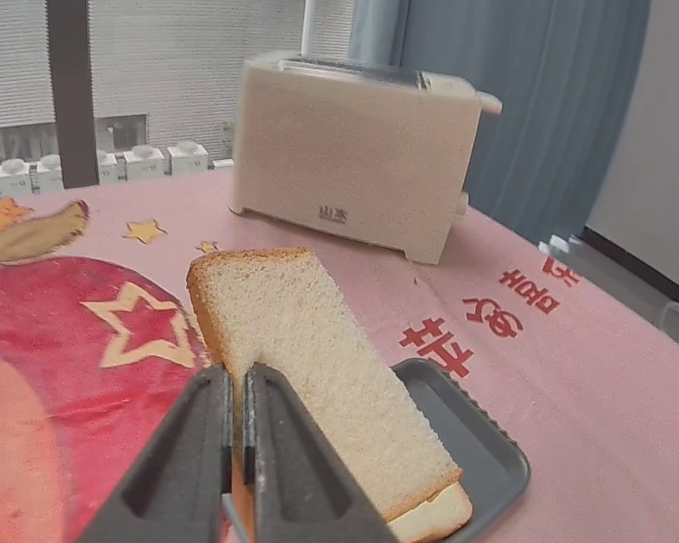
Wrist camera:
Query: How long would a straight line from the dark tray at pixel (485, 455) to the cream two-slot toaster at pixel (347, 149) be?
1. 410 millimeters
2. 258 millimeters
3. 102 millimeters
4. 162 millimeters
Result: 2
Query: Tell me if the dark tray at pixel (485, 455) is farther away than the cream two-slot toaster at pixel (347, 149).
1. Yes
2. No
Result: 2
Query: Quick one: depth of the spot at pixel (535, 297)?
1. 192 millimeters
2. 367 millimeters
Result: 2
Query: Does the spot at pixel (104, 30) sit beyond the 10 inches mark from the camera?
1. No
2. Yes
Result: 2
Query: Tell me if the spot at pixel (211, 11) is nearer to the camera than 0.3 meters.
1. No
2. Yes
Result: 1
